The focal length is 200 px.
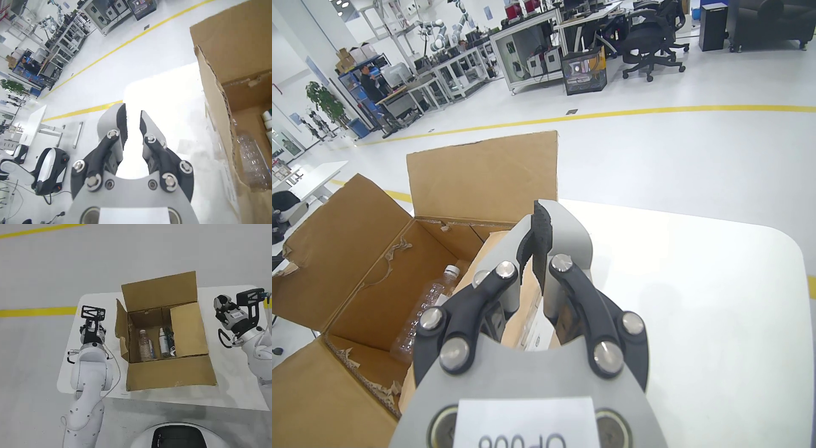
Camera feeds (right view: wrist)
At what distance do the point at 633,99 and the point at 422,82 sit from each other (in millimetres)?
4827

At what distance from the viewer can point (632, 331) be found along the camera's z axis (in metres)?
0.065

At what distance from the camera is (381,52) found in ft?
15.434

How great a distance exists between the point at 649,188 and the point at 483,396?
1.372 metres

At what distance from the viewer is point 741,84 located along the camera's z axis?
1.549 metres

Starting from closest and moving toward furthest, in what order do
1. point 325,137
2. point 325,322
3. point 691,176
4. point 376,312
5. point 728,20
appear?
1. point 325,322
2. point 376,312
3. point 691,176
4. point 728,20
5. point 325,137

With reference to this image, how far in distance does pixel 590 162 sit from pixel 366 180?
57.60 inches

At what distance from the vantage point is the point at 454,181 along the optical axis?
0.326 meters

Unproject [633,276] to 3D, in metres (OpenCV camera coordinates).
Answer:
(0.171, 0.099, 0.340)

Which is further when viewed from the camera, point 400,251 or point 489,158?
point 400,251

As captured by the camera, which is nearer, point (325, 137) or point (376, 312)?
point (376, 312)

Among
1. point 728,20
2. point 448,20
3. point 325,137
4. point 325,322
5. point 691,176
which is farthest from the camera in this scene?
point 325,137

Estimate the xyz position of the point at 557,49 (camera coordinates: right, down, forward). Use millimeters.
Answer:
(325, -2304, 2656)

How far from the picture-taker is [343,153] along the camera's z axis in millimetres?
5151

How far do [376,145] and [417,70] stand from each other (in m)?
2.142

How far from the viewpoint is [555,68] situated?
2820 millimetres

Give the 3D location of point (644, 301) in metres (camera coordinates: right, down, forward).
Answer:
(0.174, 0.131, 0.310)

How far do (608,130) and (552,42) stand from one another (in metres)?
2.309

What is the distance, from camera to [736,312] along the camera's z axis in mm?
255

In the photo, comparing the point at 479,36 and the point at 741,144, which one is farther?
the point at 479,36

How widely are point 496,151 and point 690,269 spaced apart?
1.157 feet

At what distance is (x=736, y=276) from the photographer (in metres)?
0.282

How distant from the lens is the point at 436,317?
0.069m
